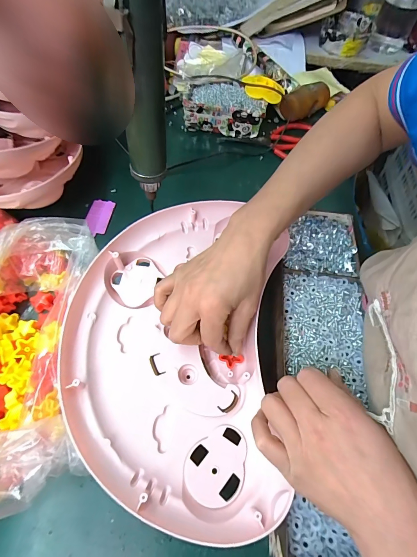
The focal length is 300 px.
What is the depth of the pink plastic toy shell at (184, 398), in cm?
32.5
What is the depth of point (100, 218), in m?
0.439
